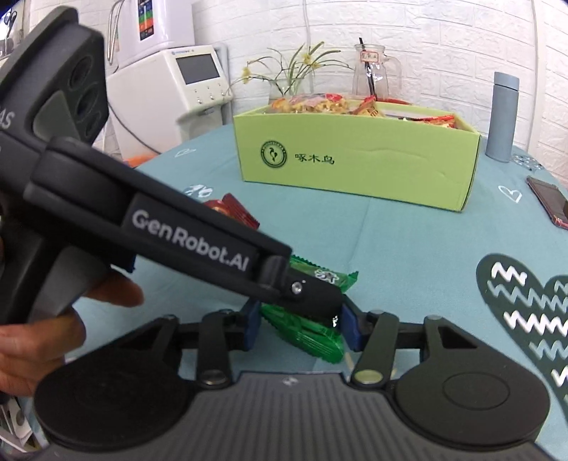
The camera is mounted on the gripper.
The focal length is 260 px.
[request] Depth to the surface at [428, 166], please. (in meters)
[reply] 0.233
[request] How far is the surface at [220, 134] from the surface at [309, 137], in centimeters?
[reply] 42.5
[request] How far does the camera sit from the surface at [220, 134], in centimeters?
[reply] 61.4
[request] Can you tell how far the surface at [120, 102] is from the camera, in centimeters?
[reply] 71.8
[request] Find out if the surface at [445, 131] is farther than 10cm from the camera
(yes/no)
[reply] Yes.
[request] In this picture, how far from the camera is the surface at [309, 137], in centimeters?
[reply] 27.0
